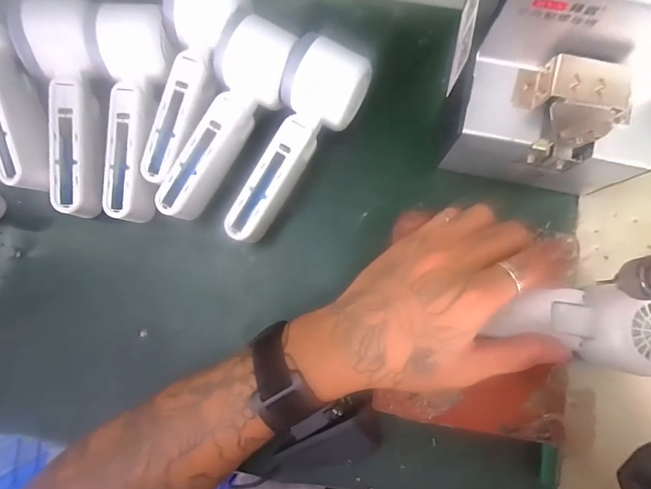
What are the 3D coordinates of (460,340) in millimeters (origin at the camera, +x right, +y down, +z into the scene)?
(76, 54, 218)

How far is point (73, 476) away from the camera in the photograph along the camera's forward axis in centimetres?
24.9

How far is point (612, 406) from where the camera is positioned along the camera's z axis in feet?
0.962

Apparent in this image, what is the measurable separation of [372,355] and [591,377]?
195mm

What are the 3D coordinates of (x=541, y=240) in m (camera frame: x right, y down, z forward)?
(0.154, -0.003, 0.277)

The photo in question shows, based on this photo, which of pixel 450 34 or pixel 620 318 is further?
pixel 450 34

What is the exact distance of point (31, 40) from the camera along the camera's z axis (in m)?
0.295

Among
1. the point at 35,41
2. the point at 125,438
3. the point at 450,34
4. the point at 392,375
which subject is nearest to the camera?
the point at 392,375

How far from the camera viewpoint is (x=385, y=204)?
37.0 centimetres

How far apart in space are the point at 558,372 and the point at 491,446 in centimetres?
7.9

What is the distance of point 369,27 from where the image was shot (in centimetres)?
33.5

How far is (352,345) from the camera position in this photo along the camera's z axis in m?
0.235

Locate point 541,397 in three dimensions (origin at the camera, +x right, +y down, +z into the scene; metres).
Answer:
(0.149, 0.105, 0.266)

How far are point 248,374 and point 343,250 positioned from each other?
0.494ft

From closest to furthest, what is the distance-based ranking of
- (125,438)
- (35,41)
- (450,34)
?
(125,438) → (35,41) → (450,34)

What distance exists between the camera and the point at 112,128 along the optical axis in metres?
0.302

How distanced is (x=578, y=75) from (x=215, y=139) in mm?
240

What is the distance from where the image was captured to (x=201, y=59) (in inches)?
12.14

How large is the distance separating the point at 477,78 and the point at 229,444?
0.279 m

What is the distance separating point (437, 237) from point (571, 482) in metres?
0.229

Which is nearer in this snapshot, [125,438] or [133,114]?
[125,438]

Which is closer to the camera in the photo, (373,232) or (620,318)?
(620,318)

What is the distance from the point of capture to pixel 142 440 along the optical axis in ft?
0.821
